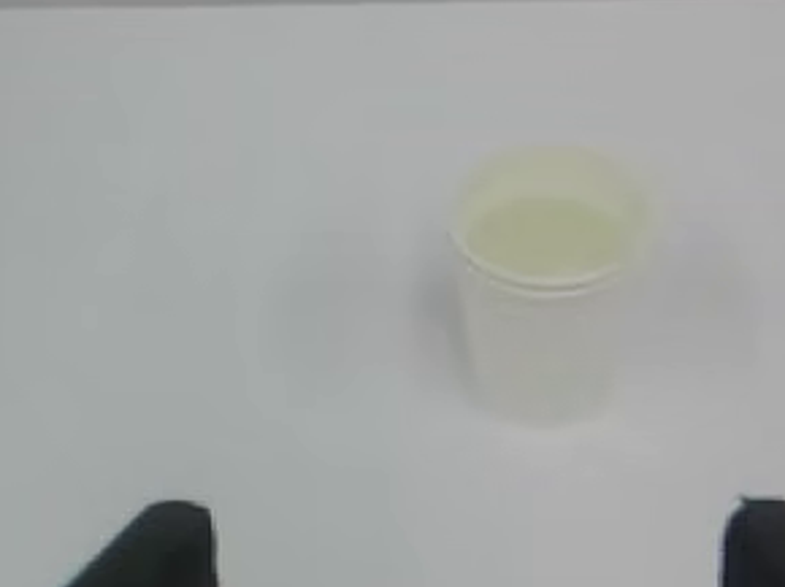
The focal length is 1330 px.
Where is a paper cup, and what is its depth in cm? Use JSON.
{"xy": [550, 217], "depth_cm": 48.0}
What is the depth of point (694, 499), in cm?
46.1
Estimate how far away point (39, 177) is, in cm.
59.8
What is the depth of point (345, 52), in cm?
66.2
